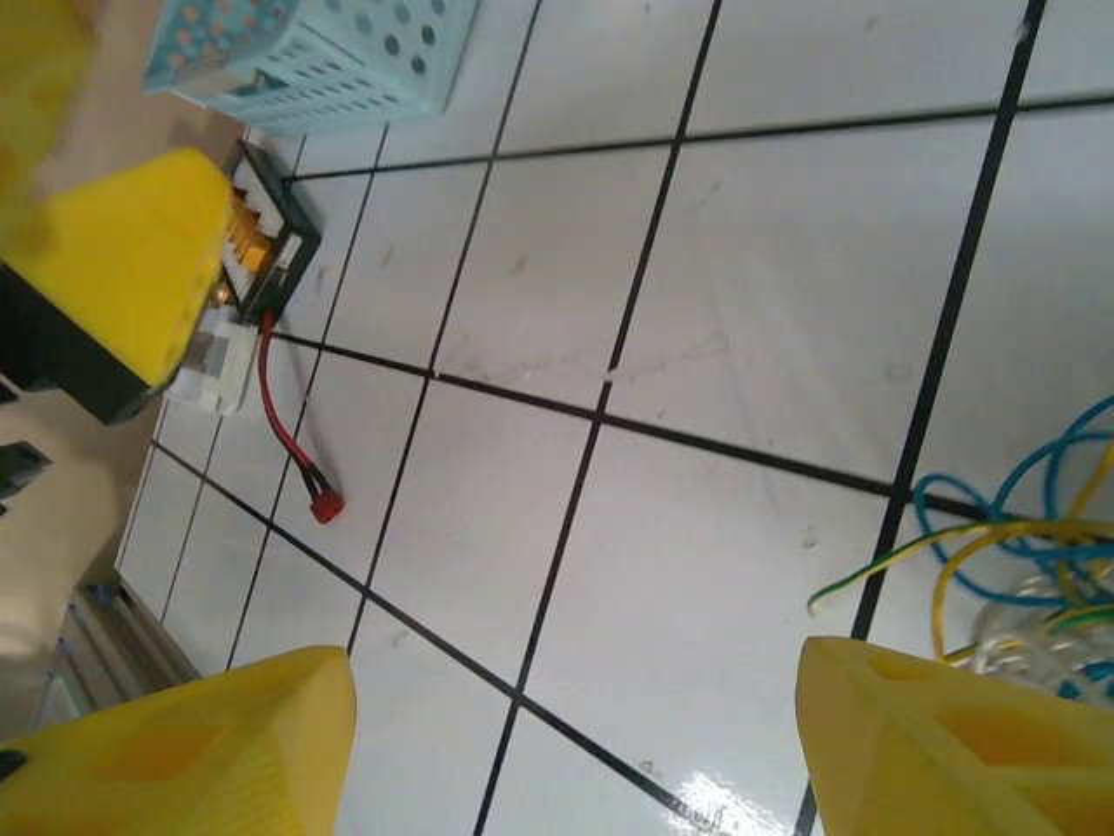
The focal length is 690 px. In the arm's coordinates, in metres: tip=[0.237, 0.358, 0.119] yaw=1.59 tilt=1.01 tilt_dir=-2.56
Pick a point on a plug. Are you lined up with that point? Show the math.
Plug: pixel (324, 505)
Going straight down, the gripper lands at: (851, 666)
Error right in the image ≈ -0.229 m
Error up in the image ≈ 0.073 m
Image right, in the arm's axes = (cos(yaw), sin(yaw)) = (cos(1.59), sin(1.59)) = (-0.019, 1.000)
Image up, in the arm's axes = (-sin(yaw), cos(yaw)) = (-1.000, -0.019)
Move = error right × image right + error up × image up = -0.229 × (-0.019, 1.000) + 0.073 × (-1.000, -0.019) = (-0.069, -0.230) m
Goal = tip + move = (0.237, 0.358) + (-0.069, -0.230) = (0.168, 0.128) m
Distance to move = √((-0.069)² + (-0.230)²) = 0.240 m
Lined up (within 0.02 m)? 0.240 ≥ 0.02, so no
